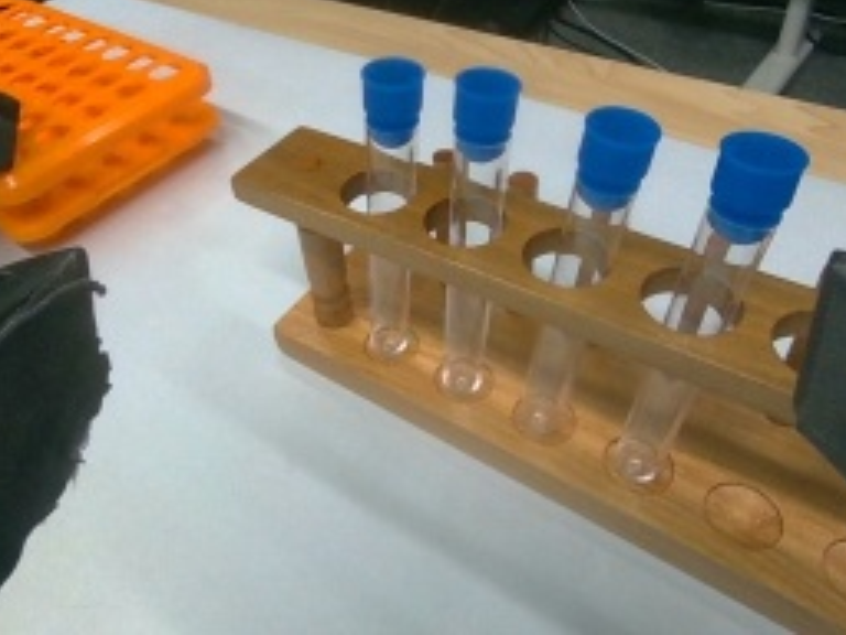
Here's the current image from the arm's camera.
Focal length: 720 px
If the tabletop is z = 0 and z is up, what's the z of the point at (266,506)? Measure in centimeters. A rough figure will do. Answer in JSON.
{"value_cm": 0}
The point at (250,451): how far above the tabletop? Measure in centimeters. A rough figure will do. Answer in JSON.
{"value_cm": 0}
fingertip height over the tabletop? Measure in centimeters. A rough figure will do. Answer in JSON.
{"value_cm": 13}
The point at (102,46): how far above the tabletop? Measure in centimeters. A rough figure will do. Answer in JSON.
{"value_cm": 5}
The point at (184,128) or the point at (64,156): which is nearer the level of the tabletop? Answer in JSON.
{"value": "point at (184,128)"}
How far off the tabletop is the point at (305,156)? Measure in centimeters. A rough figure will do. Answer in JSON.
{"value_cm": 9}
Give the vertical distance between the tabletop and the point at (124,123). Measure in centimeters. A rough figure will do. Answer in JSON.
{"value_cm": 5}
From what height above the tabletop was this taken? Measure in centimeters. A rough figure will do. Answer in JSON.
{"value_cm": 21}
